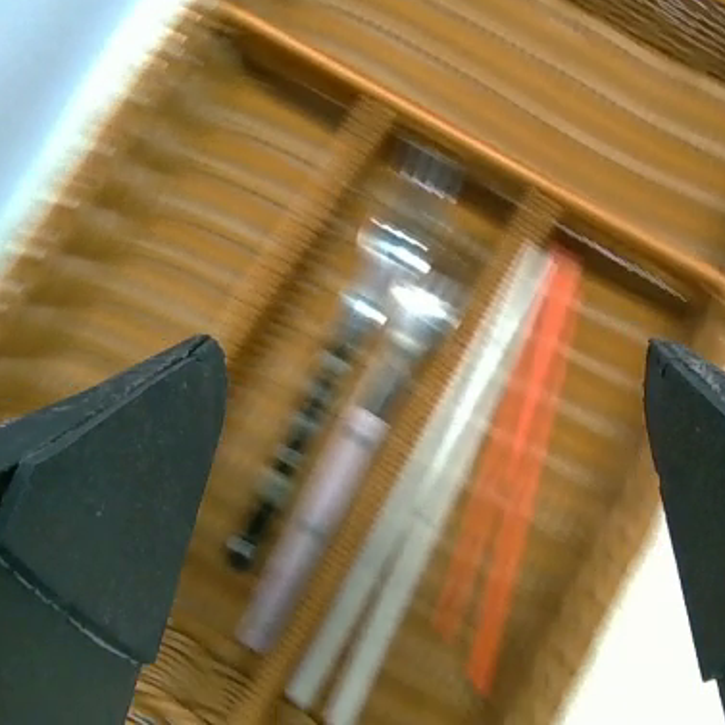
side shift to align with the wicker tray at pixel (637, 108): 9cm right
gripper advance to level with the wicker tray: 23cm
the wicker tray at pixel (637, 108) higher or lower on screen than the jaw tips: higher
